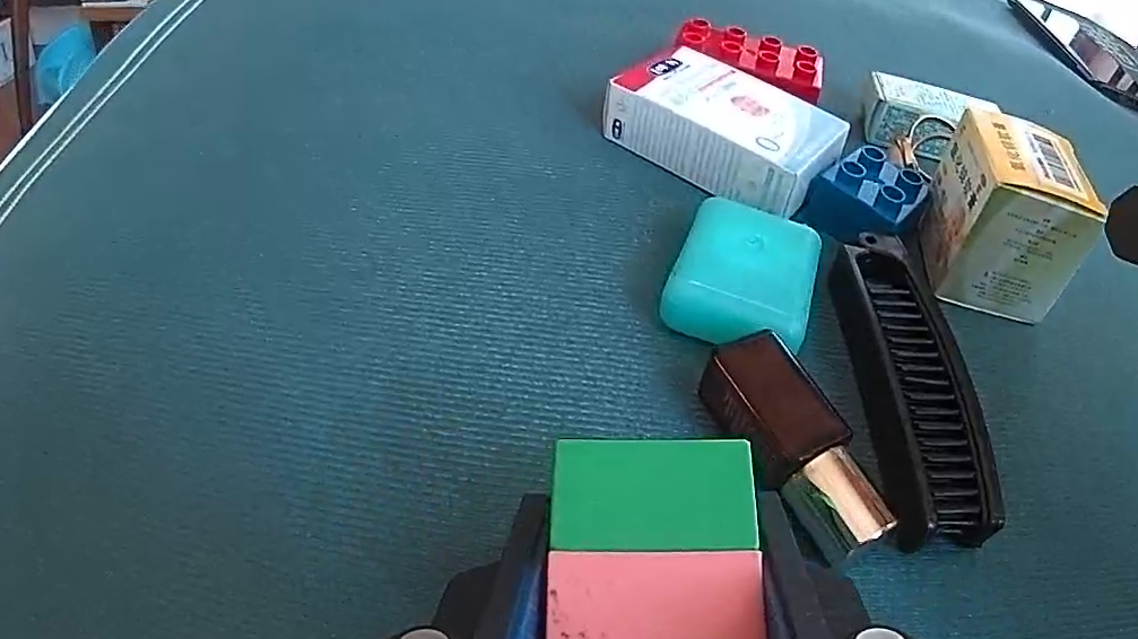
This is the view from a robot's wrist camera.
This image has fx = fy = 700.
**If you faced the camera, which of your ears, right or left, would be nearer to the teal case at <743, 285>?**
left

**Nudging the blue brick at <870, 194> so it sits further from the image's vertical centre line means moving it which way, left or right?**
right

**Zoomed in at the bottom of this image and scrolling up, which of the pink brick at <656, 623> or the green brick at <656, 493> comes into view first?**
the pink brick

